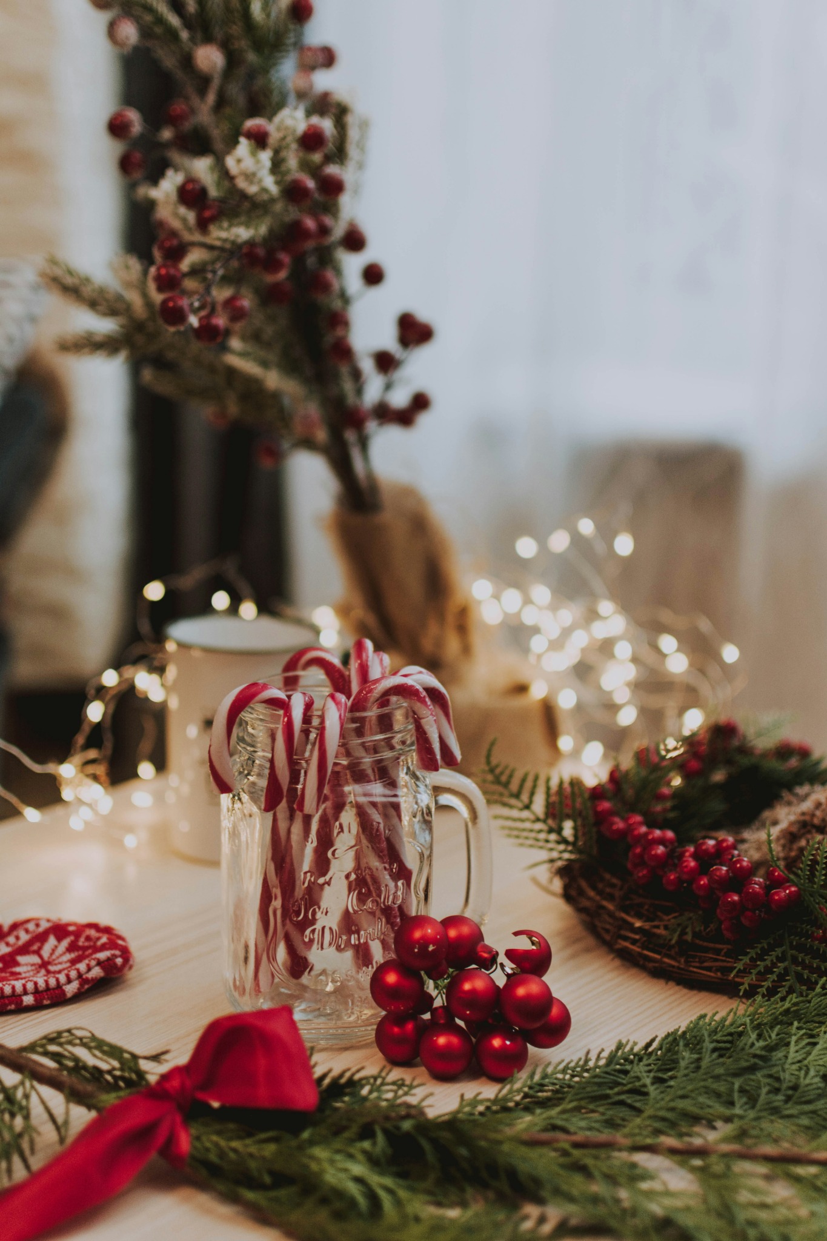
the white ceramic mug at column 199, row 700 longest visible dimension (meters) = 0.115
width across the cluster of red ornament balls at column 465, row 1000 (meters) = 0.075
